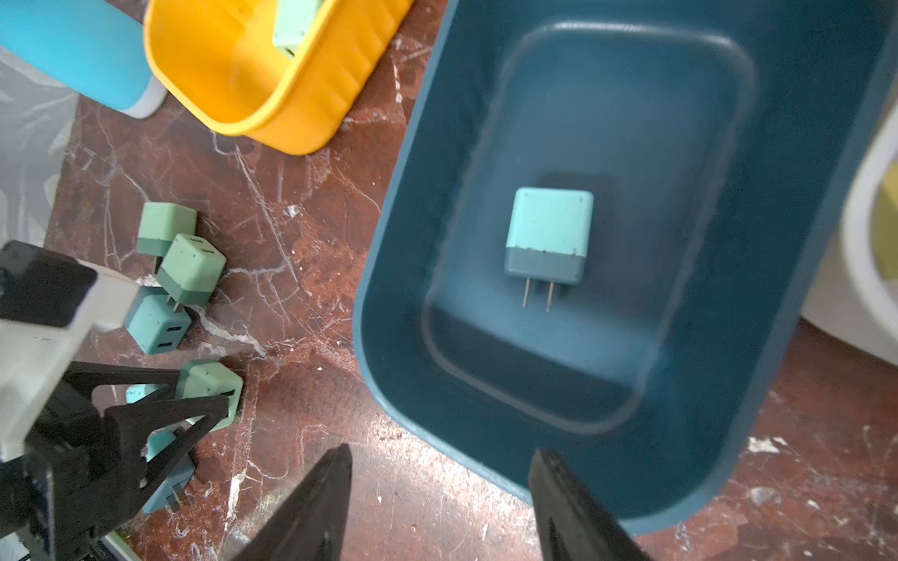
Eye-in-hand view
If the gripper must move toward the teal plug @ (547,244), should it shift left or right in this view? Right
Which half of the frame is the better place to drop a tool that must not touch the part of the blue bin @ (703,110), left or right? Left
